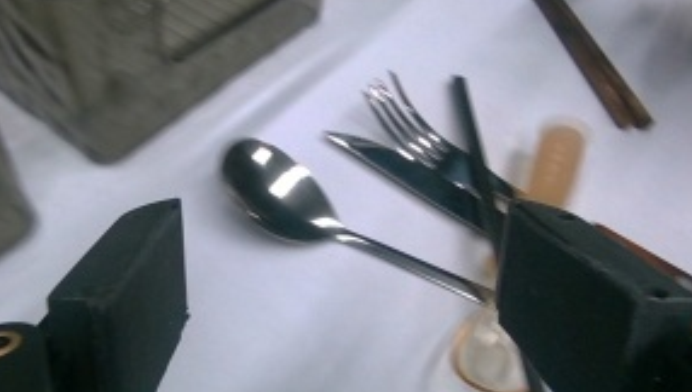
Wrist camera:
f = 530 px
The camera sees the spoon @ <279, 192> at a depth of nineteen centimetres.
The camera sees pixel <37, 146> at a depth of twenty centimetres.
The camera sees pixel <414, 279> at a depth of twenty centimetres.
The camera sees pixel <81, 20> at a depth of fifteen centimetres.
The camera sees pixel <373, 1> at a depth of thirty-one centimetres.
